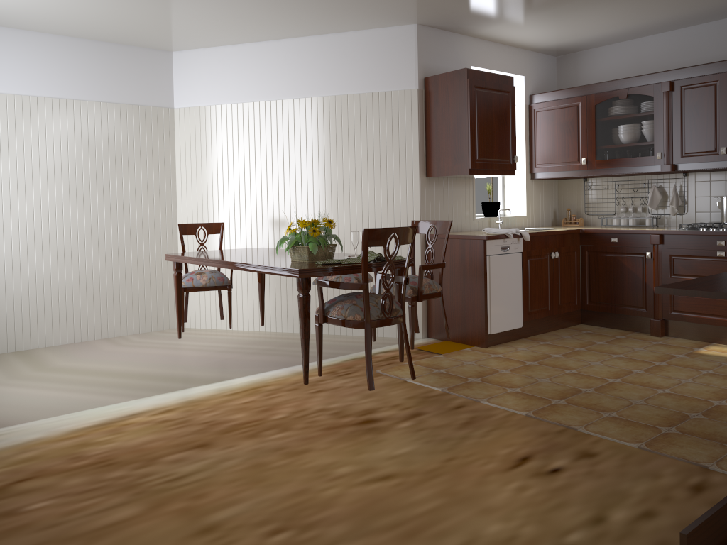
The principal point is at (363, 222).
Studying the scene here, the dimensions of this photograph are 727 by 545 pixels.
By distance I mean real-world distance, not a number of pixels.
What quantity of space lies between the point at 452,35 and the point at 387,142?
3.47ft

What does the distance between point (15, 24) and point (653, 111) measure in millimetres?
4883

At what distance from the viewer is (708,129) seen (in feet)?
15.0

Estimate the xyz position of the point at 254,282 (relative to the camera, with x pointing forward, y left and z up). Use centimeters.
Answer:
(535, 93, -52)

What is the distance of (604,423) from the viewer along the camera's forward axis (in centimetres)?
293

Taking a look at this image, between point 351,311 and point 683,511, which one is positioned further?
point 351,311

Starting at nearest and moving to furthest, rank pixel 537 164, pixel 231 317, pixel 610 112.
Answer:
1. pixel 231 317
2. pixel 610 112
3. pixel 537 164

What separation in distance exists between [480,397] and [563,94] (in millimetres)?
3190

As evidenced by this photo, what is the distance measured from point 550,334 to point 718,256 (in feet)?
4.32

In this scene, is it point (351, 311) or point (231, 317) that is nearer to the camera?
point (351, 311)

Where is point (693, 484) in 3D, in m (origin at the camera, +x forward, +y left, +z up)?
(2.30, -1.21, -0.96)

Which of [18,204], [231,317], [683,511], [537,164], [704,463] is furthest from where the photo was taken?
[537,164]

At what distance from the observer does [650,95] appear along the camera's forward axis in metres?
4.90

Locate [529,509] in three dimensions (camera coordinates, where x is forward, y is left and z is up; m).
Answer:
(2.14, -0.56, -0.98)

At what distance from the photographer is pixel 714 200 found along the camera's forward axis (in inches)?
197

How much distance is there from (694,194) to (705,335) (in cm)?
120

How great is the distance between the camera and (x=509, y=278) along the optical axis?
4655mm

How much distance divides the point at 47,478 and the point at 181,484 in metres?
0.56

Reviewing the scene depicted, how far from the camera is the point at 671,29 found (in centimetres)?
517

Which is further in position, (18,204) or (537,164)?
(537,164)

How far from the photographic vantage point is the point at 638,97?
16.3ft

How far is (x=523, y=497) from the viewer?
2.23 m

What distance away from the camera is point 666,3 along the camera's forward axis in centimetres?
448
